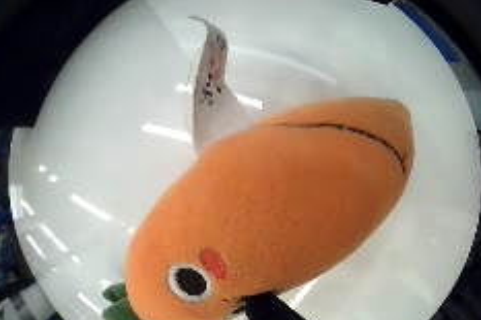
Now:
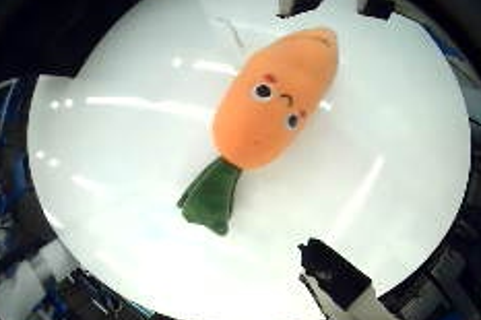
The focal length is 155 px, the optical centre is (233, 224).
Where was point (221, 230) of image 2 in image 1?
out of view
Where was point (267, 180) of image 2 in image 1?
hidden
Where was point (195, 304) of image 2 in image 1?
out of view
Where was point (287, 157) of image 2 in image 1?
hidden
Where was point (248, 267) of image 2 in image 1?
out of view
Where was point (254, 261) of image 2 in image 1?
out of view
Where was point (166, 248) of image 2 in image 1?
out of view
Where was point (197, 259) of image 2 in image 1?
out of view
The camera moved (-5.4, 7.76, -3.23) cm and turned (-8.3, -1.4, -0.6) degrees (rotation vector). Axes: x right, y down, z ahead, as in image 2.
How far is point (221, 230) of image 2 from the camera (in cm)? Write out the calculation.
Same point in image 1: out of view, so can't triangulate
Estimated depth ≈ 13.4 cm
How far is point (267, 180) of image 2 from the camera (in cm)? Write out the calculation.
Same point in image 1: hidden, so can't triangulate
Estimated depth ≈ 14.9 cm
